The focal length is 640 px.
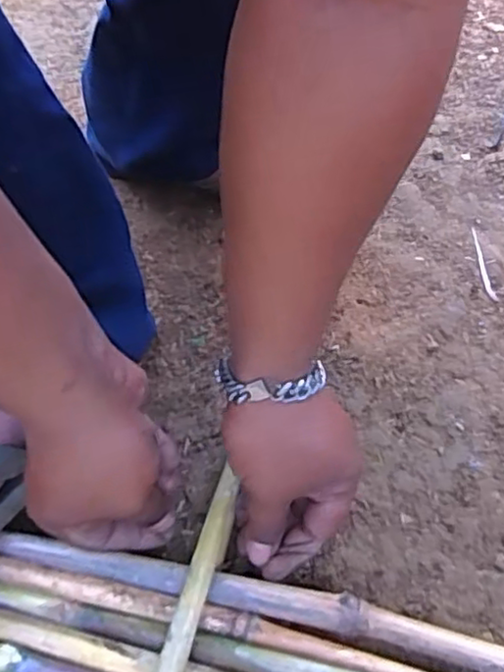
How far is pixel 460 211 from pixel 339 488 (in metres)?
0.342

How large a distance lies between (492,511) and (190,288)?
314mm

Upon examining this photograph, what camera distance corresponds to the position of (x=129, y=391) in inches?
14.82

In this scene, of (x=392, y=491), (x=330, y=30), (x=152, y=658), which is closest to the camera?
(x=330, y=30)

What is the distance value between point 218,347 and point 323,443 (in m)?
0.200

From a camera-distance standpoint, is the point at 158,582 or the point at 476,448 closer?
the point at 158,582

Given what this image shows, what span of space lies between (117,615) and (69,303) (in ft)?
0.617

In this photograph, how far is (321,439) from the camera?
1.233 ft

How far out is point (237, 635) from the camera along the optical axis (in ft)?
1.300

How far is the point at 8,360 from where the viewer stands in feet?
1.021

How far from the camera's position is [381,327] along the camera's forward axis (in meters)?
0.544

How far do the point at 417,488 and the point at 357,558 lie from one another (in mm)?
63

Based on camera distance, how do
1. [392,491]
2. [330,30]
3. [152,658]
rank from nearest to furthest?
1. [330,30]
2. [152,658]
3. [392,491]

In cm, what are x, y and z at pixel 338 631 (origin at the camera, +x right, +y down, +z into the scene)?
(5.4, 16.8, 39.4)

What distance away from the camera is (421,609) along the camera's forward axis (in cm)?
41.2

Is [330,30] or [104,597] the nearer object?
[330,30]

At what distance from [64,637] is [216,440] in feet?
0.483

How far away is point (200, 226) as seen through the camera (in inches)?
25.06

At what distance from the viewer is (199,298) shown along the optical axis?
1.924 feet

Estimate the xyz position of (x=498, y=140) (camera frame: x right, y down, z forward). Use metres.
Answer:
(0.277, -0.219, 0.661)

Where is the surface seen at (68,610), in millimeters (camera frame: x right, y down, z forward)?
(-101, 155, 420)

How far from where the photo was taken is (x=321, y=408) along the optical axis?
0.381 metres
